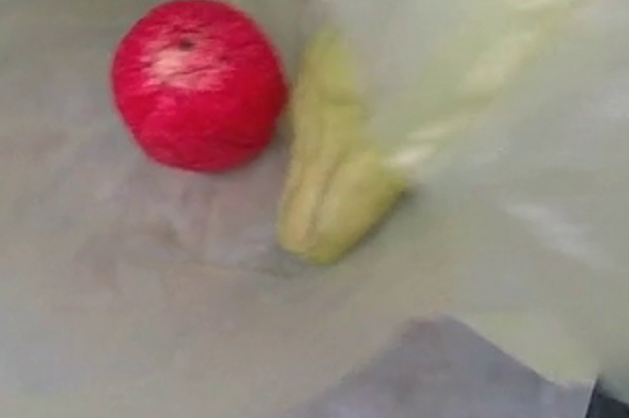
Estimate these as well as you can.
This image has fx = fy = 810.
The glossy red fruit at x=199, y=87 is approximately 2.3 inches in width.
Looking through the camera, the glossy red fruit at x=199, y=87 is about 10.9 inches away.
